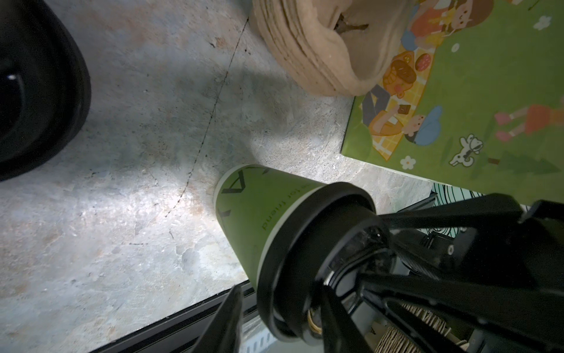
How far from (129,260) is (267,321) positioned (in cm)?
12.2

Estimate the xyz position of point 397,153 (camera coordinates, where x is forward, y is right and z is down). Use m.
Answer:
(0.216, 0.130, -0.029)

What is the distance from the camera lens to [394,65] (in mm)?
218

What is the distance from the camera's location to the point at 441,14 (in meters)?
0.19

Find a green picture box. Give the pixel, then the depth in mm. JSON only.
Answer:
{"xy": [488, 106], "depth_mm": 164}

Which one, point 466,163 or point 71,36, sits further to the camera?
point 466,163

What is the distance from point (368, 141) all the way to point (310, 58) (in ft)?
0.51

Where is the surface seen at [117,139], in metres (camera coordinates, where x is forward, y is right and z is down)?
(0.125, -0.102, -0.025)

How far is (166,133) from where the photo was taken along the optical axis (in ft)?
0.46

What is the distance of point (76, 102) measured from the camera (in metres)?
0.09

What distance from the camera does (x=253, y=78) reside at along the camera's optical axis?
0.17 m

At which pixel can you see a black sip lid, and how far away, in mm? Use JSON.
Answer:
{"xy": [293, 259], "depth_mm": 88}

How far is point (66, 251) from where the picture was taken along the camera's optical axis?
0.412 ft

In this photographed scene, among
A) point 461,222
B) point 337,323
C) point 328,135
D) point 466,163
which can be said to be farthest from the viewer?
point 328,135

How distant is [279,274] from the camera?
0.09 m

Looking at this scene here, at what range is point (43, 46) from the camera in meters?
0.08

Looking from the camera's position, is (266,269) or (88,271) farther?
(88,271)

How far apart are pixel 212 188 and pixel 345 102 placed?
0.19 metres

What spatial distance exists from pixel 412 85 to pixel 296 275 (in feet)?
0.73
